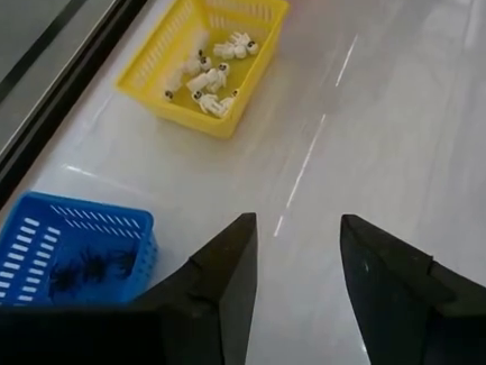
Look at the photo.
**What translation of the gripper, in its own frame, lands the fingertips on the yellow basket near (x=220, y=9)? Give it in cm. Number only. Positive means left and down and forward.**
[6.1, -8.1, 32.6]

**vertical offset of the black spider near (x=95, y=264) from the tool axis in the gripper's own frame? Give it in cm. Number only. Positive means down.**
12.9

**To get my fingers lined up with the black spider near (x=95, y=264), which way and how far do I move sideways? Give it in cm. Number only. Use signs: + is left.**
15.7

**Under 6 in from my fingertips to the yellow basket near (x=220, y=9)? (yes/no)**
No.

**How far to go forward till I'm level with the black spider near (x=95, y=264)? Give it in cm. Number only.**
16.5

